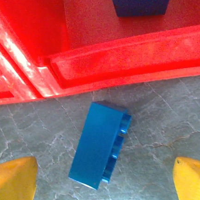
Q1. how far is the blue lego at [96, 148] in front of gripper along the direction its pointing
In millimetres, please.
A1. I'd say 12 millimetres.

